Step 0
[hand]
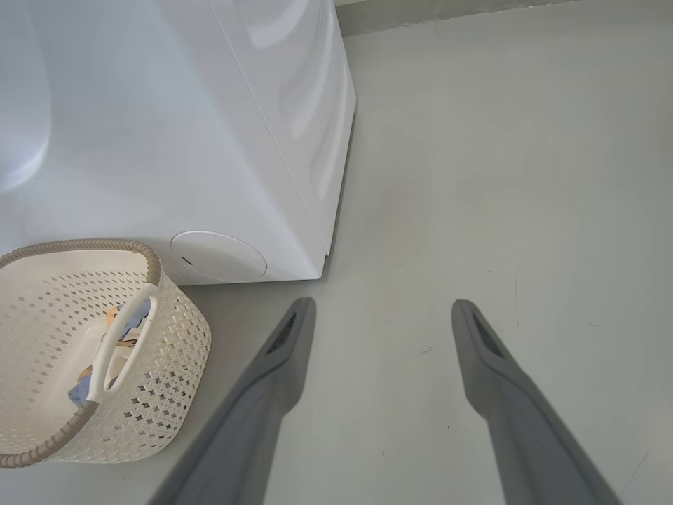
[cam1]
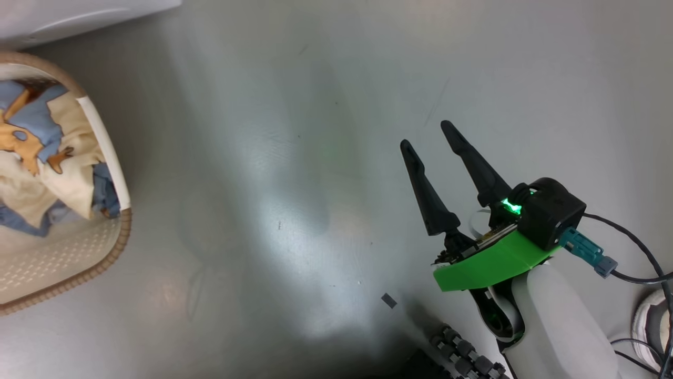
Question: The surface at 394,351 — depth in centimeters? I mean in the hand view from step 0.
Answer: 35

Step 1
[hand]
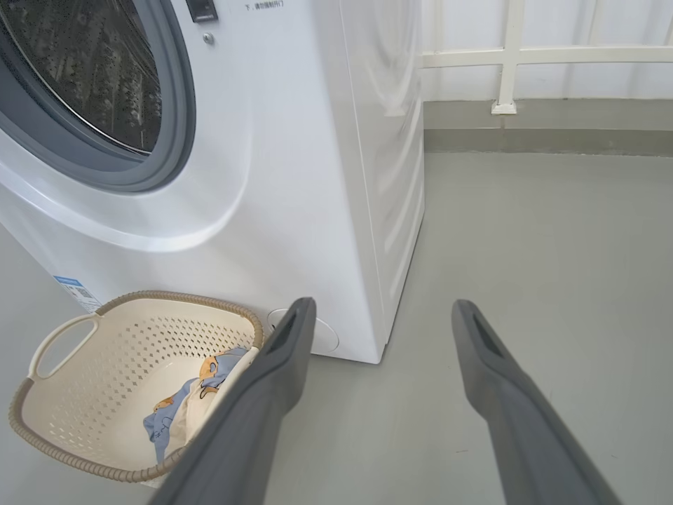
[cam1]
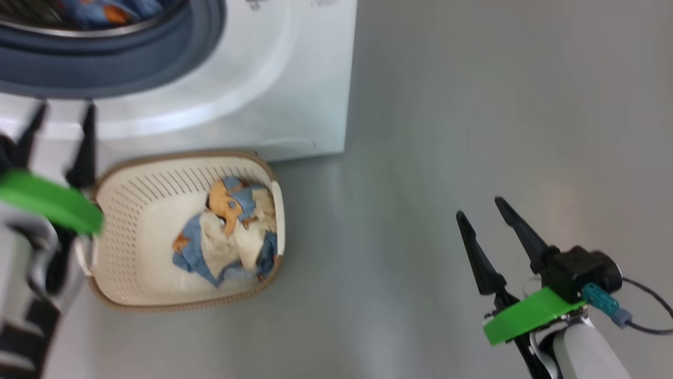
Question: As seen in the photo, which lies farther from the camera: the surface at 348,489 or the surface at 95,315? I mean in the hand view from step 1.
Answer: surface at 95,315

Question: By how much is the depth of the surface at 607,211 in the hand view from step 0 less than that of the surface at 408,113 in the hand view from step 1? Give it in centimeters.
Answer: 11

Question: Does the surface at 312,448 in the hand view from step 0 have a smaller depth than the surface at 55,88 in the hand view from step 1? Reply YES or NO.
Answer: YES

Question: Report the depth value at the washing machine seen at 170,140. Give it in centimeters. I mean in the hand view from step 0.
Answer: 27

